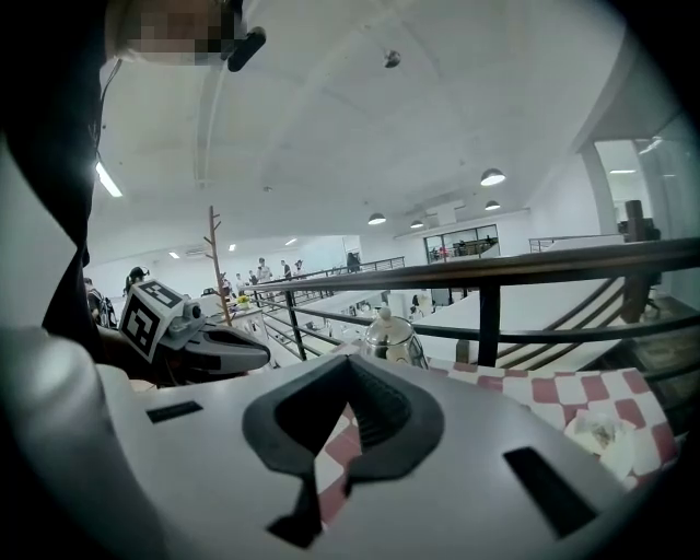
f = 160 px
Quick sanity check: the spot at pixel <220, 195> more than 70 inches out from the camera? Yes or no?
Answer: Yes.
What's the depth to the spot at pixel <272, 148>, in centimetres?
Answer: 251.0 centimetres.
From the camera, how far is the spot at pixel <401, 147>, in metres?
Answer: 2.951 metres.
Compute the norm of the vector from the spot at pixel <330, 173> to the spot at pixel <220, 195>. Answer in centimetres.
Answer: 273.4 centimetres.
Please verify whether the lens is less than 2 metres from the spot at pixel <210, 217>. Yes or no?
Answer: Yes.
